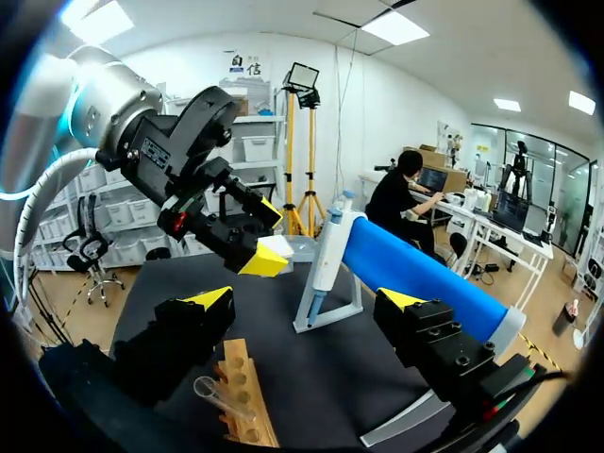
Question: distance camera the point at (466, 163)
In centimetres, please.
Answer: About 391.3 cm.

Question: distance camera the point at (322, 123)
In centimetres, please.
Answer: About 229.1 cm.

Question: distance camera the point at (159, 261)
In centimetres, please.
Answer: About 57.1 cm.

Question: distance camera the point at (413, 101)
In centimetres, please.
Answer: About 266.9 cm.

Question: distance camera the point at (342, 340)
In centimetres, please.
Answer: About 35.2 cm.

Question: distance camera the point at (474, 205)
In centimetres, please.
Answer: About 117.2 cm.

